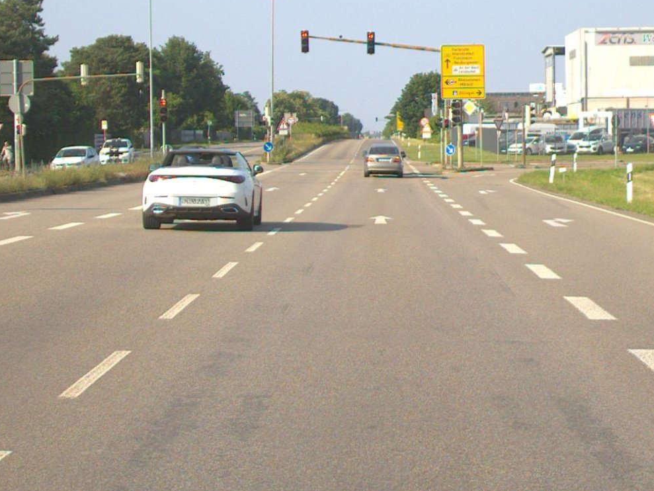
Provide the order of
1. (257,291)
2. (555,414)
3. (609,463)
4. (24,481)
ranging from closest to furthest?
1. (24,481)
2. (609,463)
3. (555,414)
4. (257,291)

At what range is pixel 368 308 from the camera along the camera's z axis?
20445mm

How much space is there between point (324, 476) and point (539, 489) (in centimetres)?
100

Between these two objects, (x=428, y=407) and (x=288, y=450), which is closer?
(x=288, y=450)

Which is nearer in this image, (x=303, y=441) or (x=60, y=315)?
(x=303, y=441)

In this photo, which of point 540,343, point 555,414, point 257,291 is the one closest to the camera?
point 555,414

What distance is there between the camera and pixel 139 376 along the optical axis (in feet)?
47.3

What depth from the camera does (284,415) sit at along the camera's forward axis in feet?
41.0

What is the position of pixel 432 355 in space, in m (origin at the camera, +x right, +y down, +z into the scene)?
(0.75, 0.77, 16.16)

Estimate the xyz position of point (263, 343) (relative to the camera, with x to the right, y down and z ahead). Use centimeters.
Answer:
(-47, 73, 1698)

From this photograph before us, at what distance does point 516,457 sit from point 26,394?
141 inches

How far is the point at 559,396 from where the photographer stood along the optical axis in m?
13.8

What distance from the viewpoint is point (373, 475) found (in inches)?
406

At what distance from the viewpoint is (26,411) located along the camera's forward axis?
1254cm

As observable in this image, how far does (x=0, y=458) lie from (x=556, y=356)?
632 centimetres

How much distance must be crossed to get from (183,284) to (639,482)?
13.8m

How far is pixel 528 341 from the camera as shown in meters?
17.6

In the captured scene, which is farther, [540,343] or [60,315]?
[60,315]

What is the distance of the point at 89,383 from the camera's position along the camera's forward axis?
13.9 metres

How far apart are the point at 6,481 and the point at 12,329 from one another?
775cm

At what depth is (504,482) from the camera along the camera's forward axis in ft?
33.4

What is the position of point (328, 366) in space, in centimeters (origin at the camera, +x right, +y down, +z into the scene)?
(1, 81, 1528)

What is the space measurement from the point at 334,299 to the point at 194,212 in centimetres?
1551
